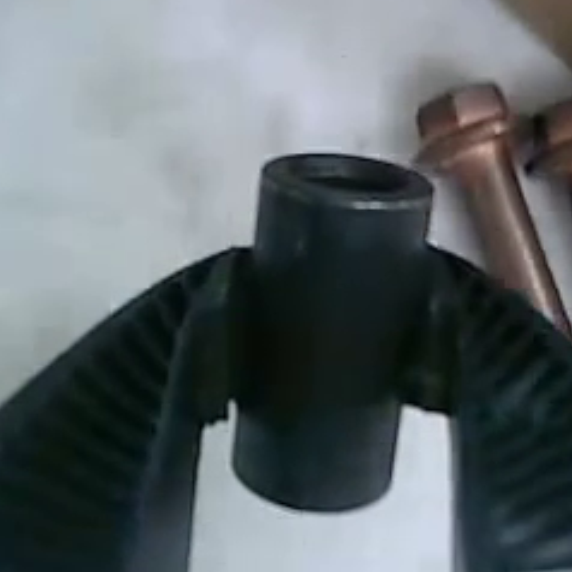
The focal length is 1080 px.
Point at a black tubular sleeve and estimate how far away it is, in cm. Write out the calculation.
Position in the image: (323, 364)
Endpoints: (315, 510), (356, 156)
Size in the image = sqrt((356 - 315)**2 + (510 - 156)**2) = 356 px
Real size ~ 4.1 cm
Distance from the camera = focal length * real size / size in the image = 1080 * 4.1 / 356 = 12.4 cm
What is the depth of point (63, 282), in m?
0.176
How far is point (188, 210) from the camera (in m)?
0.180
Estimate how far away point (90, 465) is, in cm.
9.4
